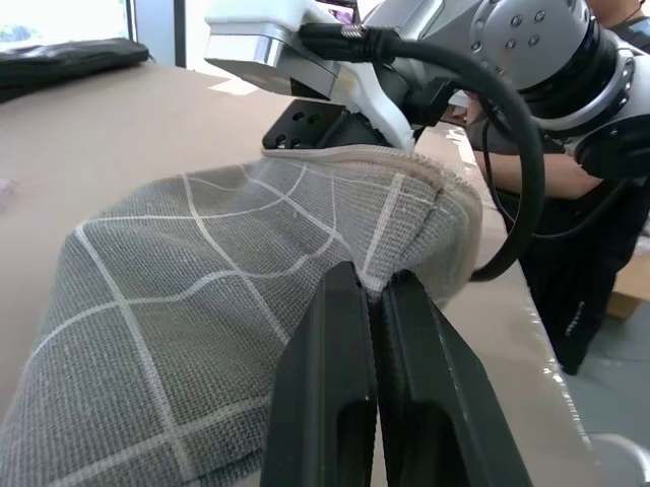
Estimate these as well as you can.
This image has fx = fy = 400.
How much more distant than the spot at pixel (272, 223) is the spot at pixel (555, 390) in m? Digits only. 0.082
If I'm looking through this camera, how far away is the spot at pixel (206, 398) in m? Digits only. 0.076
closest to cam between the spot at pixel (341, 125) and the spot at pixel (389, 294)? spot at pixel (389, 294)
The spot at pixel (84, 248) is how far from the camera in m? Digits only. 0.116
